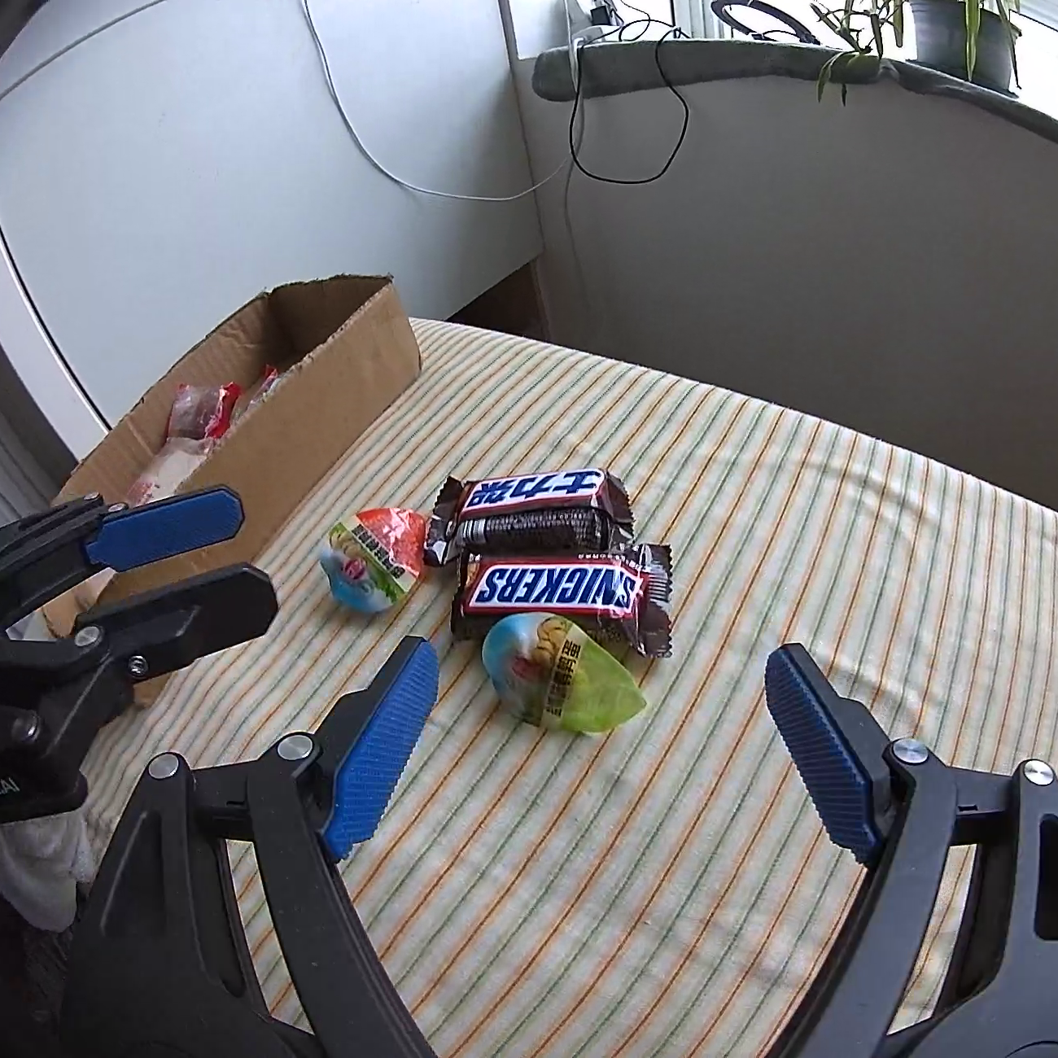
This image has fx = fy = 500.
the striped bedcover depth estimate - 115 millimeters
the green-wrapped cup snack physical width - 48 millimeters
the cardboard box at (339, 339) to the striped bedcover at (646, 890) straight line - 259 millimeters
farther from camera (the cardboard box vs the green-wrapped cup snack) - the cardboard box
